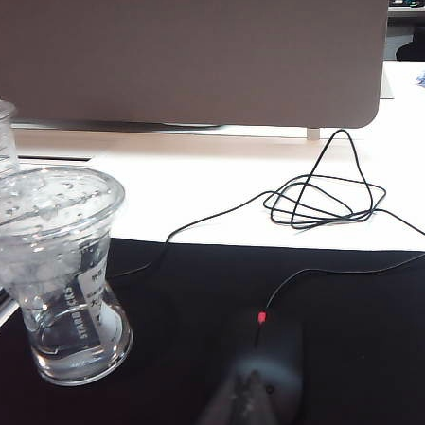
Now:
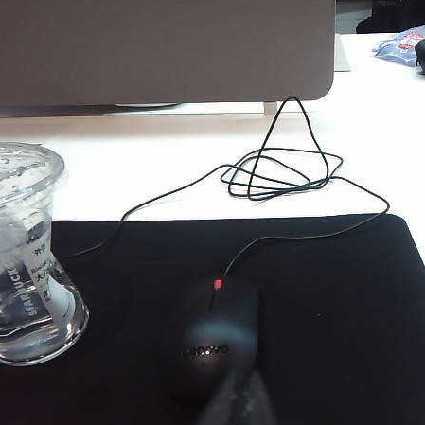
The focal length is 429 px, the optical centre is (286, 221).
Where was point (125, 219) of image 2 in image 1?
[170, 240]
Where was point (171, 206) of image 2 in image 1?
[216, 230]
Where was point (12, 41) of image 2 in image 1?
[71, 58]
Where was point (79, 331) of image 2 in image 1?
[123, 354]
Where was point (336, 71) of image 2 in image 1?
[380, 100]
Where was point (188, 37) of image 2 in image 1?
[239, 62]
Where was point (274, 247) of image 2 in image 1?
[317, 280]
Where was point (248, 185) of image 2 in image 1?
[292, 212]
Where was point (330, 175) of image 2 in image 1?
[374, 207]
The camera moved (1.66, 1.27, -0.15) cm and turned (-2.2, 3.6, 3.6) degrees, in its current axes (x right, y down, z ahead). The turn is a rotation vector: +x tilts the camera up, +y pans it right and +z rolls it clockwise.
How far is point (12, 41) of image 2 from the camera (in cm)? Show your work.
Same point in image 1: (71, 58)
Lens distortion: small
With the camera's turn undone = (71, 58) rotated by (2.2, -3.6, -3.6) degrees = (21, 48)
Shift in x = 21 - 12 = 9 px, too small to triangulate
Depth by eye: about 65.5 cm
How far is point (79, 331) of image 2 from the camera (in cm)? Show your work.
Same point in image 1: (123, 354)
Lens distortion: small
With the camera's turn undone = (123, 354) rotated by (2.2, -3.6, -3.6) degrees = (102, 350)
Shift in x = 102 - 79 = 23 px
Pixels from centre = 102 - 286 = -184 px
Depth = (focal length * move right - pixels from centre * move ahead) / shift = (429 * 1.66 - (-184) * (-0.15)) / 23 = (712.14 - 27.6) / 23 = 684.54 / 23 = 29.8 cm
